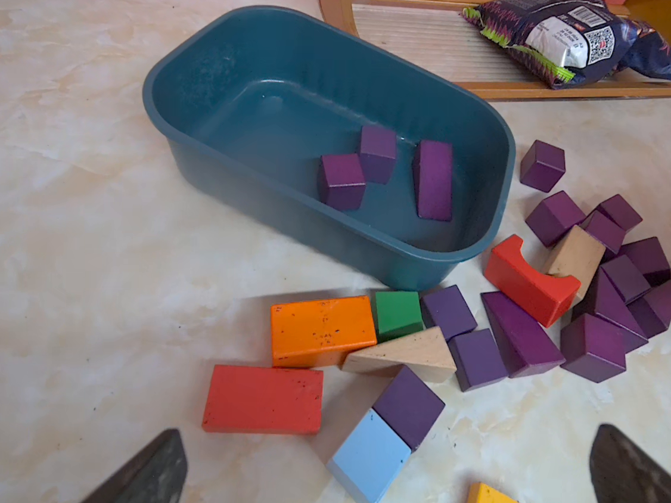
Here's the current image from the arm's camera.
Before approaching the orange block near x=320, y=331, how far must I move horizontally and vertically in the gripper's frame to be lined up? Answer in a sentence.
The sideways and vertical offset from the gripper's axis to the orange block near x=320, y=331 is 1.4 inches left and 2.7 inches down.
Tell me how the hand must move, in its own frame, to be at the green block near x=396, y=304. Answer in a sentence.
The TCP reaches the green block near x=396, y=304 after a tool-frame translation of 0.3 inches right, 3.1 inches down and 5.9 inches forward.
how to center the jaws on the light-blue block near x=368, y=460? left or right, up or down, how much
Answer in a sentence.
Relative to where the gripper currently aims, the light-blue block near x=368, y=460 lies 0.3 inches left and 3.9 inches down.
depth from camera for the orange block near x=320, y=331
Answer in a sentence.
The depth of the orange block near x=320, y=331 is 8.9 inches.
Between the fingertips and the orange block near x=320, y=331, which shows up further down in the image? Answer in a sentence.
The fingertips are further down in the image.
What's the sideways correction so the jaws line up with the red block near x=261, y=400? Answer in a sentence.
The lateral move that lines the hand up with the red block near x=261, y=400 is 2.6 inches left.
